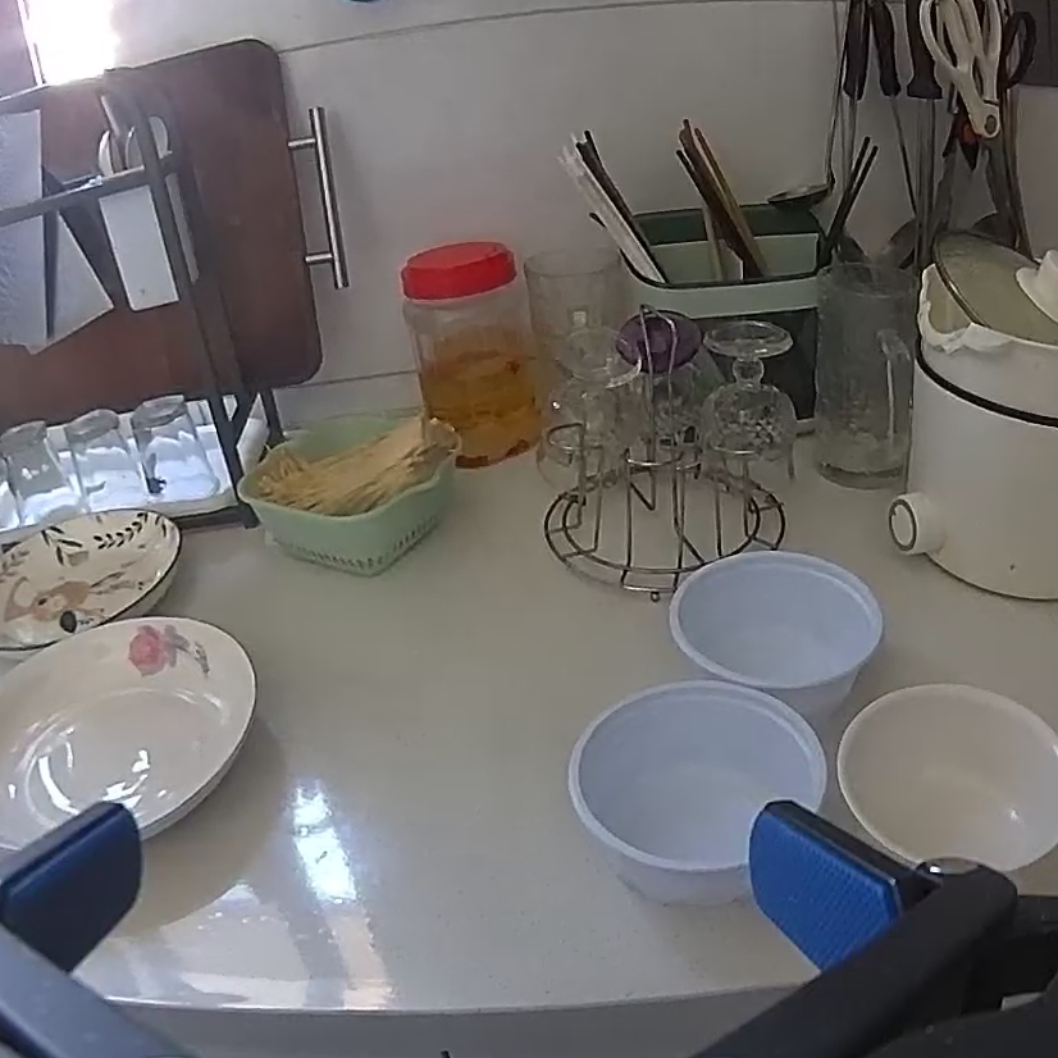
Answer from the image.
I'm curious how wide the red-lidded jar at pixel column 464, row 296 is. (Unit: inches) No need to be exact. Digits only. 4
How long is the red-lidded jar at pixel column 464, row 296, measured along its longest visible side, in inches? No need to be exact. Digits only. 7
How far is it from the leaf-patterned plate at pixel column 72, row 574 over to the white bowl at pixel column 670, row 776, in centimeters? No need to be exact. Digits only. 49
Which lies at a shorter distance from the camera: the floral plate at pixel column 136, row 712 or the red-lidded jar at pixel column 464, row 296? floral plate
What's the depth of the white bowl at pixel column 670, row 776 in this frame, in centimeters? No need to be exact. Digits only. 45
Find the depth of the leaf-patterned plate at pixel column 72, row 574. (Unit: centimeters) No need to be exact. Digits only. 71
